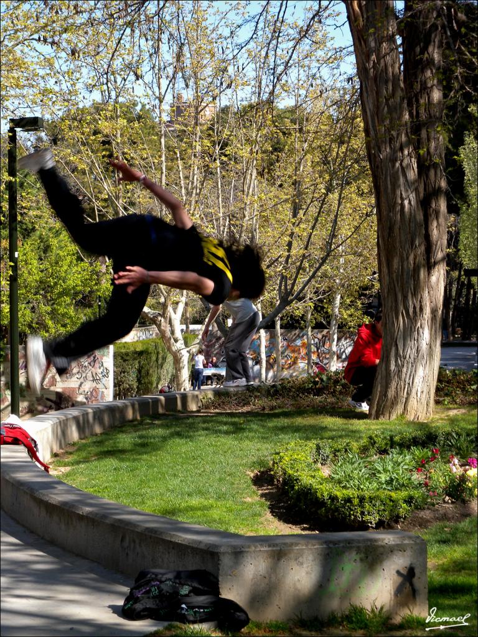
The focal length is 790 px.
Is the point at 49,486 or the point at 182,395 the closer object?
the point at 49,486

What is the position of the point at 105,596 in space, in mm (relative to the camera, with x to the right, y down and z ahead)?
(-998, 2077, 5887)

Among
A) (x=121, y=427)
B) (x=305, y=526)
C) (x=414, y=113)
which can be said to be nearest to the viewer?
(x=305, y=526)

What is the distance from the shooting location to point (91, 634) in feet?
16.5

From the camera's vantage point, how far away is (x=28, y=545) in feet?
24.5

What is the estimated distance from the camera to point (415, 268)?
11.5m

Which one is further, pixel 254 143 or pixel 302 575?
pixel 254 143

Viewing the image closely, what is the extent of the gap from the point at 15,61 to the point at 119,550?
420 inches

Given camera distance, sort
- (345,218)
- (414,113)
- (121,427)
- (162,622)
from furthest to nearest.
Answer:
(345,218)
(121,427)
(414,113)
(162,622)

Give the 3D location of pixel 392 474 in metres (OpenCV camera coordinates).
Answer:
(1.52, 1.55, 7.80)

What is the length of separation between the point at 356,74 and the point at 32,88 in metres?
6.12

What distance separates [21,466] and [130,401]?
17.4 feet

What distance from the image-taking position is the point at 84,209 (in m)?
4.62

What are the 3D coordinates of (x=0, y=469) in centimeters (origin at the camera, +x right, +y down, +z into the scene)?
(-268, 170, 886)

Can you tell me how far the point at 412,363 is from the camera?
11.4 metres

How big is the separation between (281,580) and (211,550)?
54 cm

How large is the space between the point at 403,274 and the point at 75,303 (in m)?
11.0

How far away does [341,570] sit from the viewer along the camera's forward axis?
18.0 feet

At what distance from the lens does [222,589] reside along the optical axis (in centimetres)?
536

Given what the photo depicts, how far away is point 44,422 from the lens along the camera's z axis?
38.0ft

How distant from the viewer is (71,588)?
6.10m

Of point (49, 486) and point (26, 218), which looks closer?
point (49, 486)

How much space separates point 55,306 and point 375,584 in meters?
14.4
